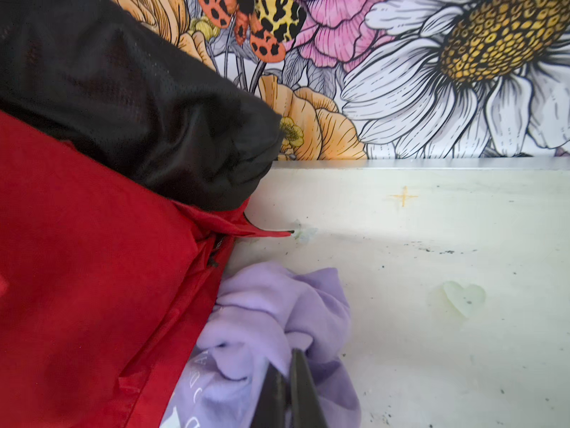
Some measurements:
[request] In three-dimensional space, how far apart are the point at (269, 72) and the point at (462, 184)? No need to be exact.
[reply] Somewhere around 31 cm.
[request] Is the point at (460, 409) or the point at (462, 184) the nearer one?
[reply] The point at (460, 409).
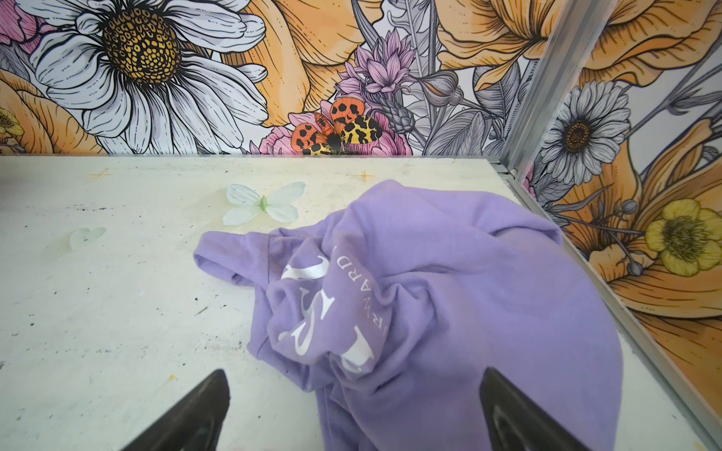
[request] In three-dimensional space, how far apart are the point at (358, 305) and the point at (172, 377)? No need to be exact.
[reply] Somewhere around 16 cm.
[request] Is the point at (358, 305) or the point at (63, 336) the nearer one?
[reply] The point at (358, 305).
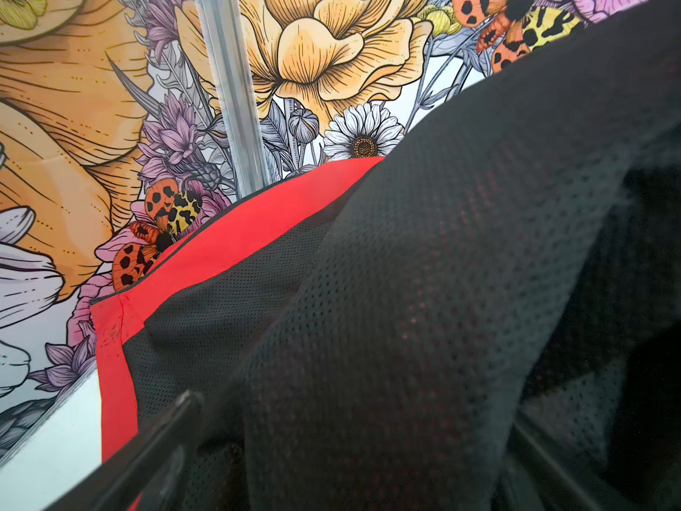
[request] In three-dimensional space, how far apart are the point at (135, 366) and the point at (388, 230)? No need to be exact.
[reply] Somewhere around 24 cm.
